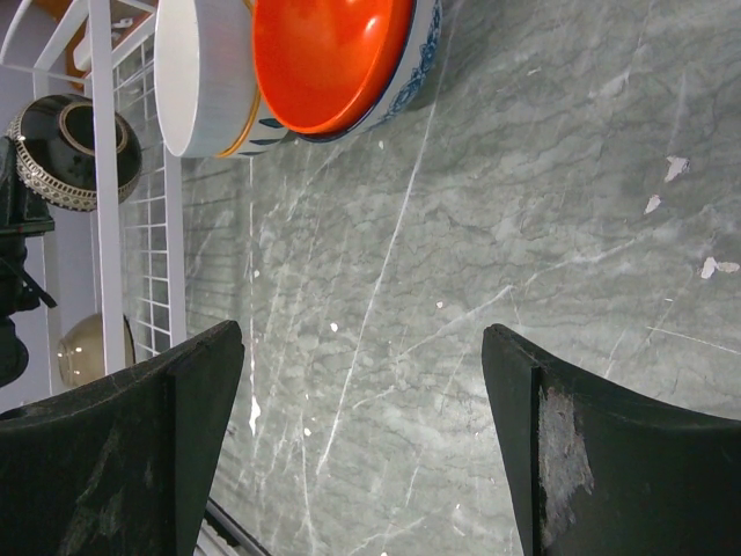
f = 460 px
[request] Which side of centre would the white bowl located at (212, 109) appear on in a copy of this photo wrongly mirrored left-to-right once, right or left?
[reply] right
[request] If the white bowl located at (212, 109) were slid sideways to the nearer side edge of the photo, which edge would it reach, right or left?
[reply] left
